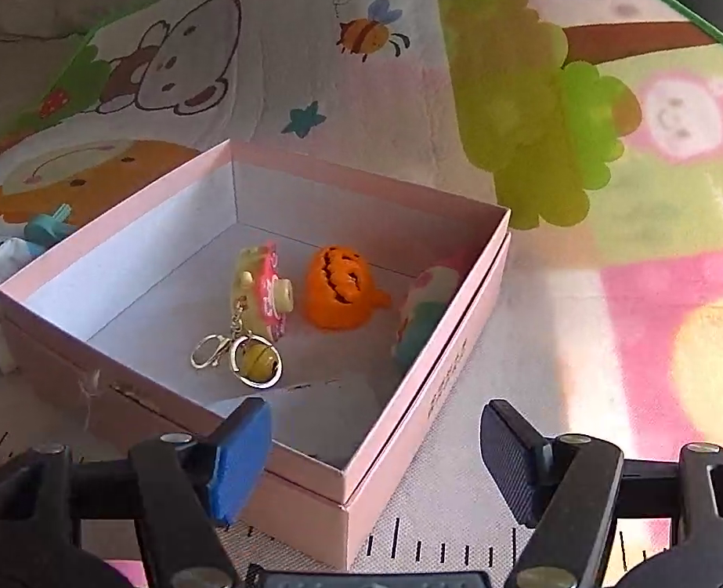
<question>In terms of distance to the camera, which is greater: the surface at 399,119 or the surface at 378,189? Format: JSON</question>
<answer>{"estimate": "surface at 399,119"}</answer>
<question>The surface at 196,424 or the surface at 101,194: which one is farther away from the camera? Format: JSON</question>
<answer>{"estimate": "surface at 101,194"}</answer>
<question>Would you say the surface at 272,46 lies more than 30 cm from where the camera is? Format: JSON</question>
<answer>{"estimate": true}</answer>
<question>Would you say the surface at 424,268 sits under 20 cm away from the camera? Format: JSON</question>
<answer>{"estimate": false}</answer>
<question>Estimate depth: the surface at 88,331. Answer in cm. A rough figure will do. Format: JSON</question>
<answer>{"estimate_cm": 31}</answer>
